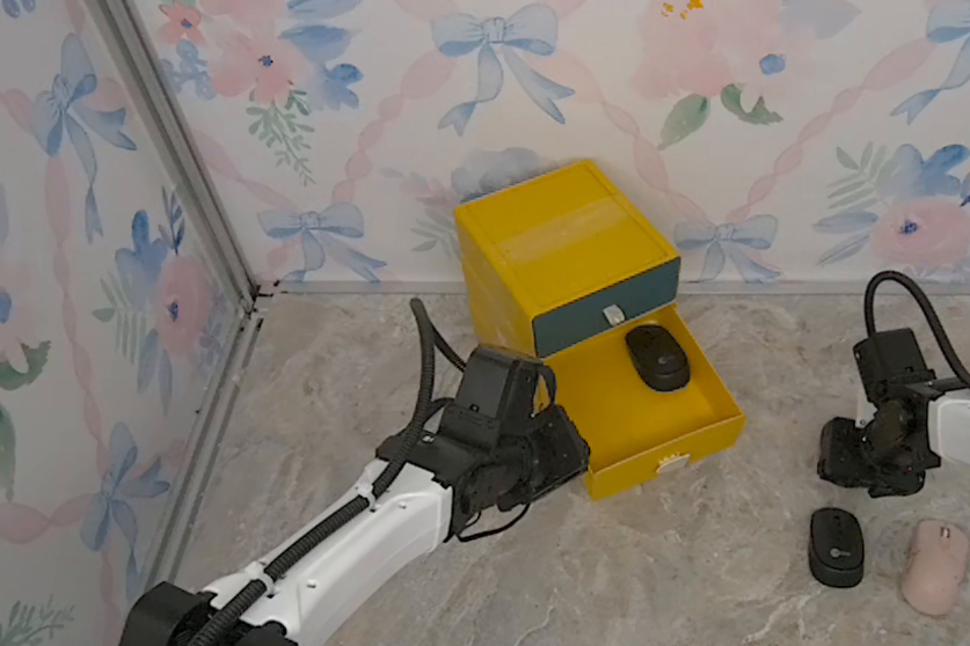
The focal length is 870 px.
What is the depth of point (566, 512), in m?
1.010
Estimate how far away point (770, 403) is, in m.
1.114
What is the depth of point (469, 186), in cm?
113.9
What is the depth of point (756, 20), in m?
0.969
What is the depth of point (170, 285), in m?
1.078
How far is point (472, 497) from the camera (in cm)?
63.7
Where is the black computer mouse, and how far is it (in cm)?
(837, 535), 97.8 cm
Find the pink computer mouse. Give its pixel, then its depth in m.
(933, 567), 0.942 m
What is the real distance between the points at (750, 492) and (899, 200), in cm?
45.6
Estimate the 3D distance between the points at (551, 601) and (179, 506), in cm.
49.0
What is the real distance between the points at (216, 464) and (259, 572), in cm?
66.2
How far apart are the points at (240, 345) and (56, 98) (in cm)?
43.2
